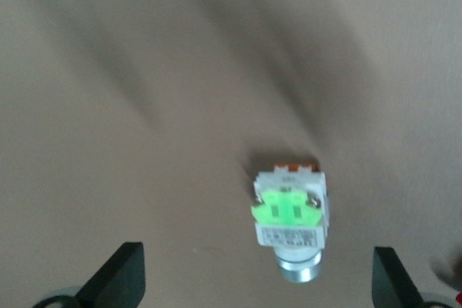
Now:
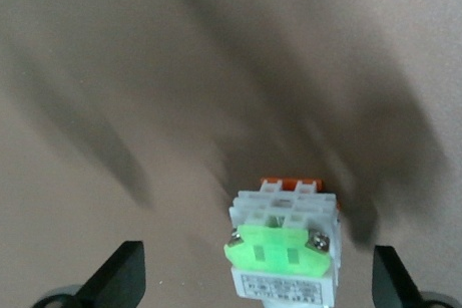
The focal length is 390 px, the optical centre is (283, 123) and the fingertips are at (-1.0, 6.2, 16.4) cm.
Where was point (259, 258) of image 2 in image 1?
[275, 214]
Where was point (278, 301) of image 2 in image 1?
[286, 247]
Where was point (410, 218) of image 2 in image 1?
[375, 190]
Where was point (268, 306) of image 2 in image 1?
[278, 252]
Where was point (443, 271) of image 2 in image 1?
[399, 229]
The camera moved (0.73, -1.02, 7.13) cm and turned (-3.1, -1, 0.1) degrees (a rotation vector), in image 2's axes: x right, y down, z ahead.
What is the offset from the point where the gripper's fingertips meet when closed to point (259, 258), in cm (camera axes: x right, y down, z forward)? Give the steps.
Same point in image 1: (275, 214)
Lens distortion: small
With the camera's turn undone = (275, 214) rotated by (3.1, 1, -0.1) degrees = (282, 192)
Parallax in y = 192 - 258 = -66 px
Pixels from centre = 192 - 123 = 69 px
Depth = (focal length * move down - pixels from centre * move ahead) / parallax = (390 * (-1.02) - 69 * 7.13) / (-66) = (-397.8 - 491.97) / (-66) = -889.77 / (-66) = 13.5 cm
Right of the camera = (x - centre x) * depth / focal length = (259 - 283) * 13.5 / 390 = -0.8 cm
Down from the camera = (y - centre y) * depth / focal length = (258 - 123) * 13.5 / 390 = 4.7 cm
Offset = (right, down, depth) - fingertips = (-0.8, 4.7, 13.5) - (-1.0, 6.2, 16.4) = (0.2, -1.5, -2.9) cm
Between the fingers? maybe
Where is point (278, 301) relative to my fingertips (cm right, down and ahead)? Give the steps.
Same point in image 1: (286, 247)
Lens distortion: small
With the camera's turn undone = (286, 247) rotated by (3.1, 1, -0.1) degrees = (293, 224)
Parallax in y = 224 - 301 = -77 px
Pixels from centre = 224 - 123 = 101 px
Depth = (focal length * move down - pixels from centre * move ahead) / parallax = (390 * (-1.02) - 101 * 7.13) / (-77) = (-397.8 - 720.13) / (-77) = -1117.93 / (-77) = 14.5 cm
Right of the camera = (x - centre x) * depth / focal length = (278 - 283) * 14.5 / 390 = -0.2 cm
Down from the camera = (y - centre y) * depth / focal length = (301 - 123) * 14.5 / 390 = 6.6 cm
Offset = (right, down, depth) - fingertips = (-0.2, 6.6, 14.5) - (-1.0, 6.2, 16.4) = (0.8, 0.4, -1.9) cm
Between the fingers? yes
